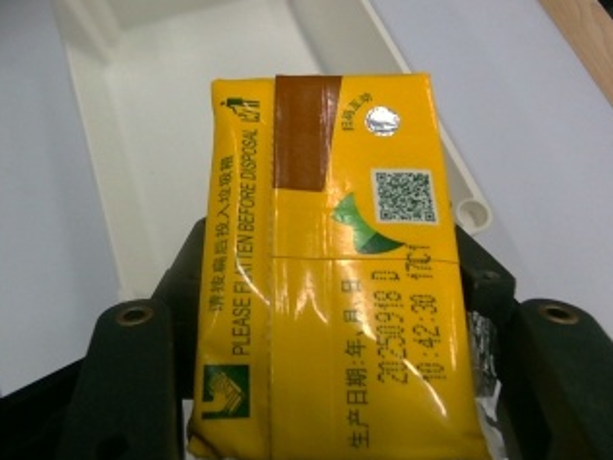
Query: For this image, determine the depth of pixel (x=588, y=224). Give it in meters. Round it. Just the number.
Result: 0.31
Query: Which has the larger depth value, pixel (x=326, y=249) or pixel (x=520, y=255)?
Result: pixel (x=520, y=255)
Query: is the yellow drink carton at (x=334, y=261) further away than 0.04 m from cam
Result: Yes
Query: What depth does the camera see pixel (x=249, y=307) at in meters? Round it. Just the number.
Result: 0.07
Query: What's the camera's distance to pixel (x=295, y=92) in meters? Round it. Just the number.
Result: 0.08
